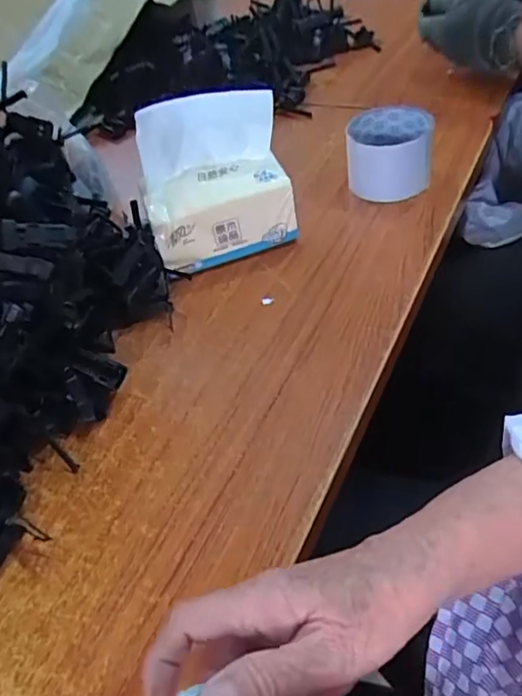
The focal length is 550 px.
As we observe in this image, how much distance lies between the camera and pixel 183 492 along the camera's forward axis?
37.7 centimetres

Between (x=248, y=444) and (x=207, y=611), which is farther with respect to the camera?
(x=248, y=444)

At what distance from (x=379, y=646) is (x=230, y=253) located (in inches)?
14.43

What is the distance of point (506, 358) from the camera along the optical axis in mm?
694

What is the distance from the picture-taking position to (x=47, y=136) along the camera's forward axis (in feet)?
1.578

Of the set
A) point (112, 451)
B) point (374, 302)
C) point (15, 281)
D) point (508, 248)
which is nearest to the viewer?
point (15, 281)

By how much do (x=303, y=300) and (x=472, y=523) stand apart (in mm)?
266

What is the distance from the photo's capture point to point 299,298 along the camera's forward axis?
49.4 centimetres

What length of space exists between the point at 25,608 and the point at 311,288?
327 mm

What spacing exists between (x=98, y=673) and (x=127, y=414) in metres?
0.178

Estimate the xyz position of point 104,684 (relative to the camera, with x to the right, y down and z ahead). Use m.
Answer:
(-0.085, 0.184, 0.302)

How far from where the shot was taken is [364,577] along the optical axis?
250mm

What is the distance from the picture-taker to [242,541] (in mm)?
346

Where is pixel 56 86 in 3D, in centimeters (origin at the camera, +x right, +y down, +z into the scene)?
(-28.4, -36.3, 76.9)

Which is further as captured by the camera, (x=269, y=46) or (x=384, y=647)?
(x=269, y=46)

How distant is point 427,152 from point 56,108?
40.2 centimetres

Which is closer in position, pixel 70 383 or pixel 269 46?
pixel 70 383

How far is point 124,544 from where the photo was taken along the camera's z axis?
35.7cm

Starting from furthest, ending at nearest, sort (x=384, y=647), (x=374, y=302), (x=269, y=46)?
(x=269, y=46) → (x=374, y=302) → (x=384, y=647)

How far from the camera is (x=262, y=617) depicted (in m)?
0.250

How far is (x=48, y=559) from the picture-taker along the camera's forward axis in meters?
0.356

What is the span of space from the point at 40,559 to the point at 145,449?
0.097 metres

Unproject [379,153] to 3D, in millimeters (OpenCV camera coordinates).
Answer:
(113, -186, 528)
